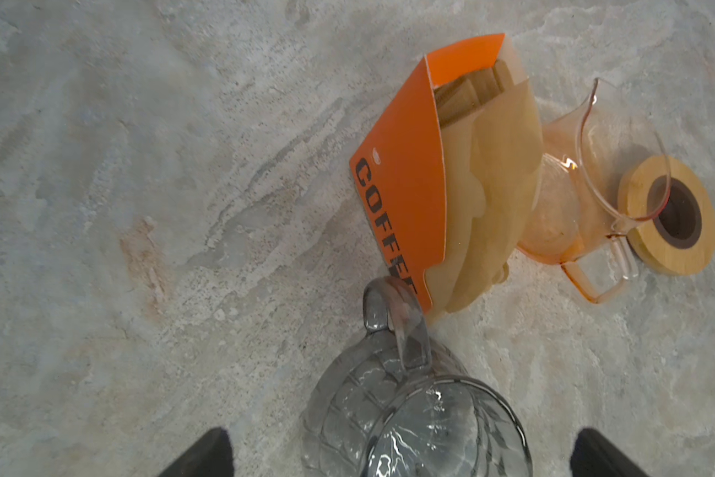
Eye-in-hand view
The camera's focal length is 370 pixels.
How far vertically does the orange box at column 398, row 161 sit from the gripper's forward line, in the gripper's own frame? 31 mm up
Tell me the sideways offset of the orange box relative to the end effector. 2 mm left
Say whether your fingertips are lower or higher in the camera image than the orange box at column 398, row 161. lower
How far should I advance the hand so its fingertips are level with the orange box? about 133 mm
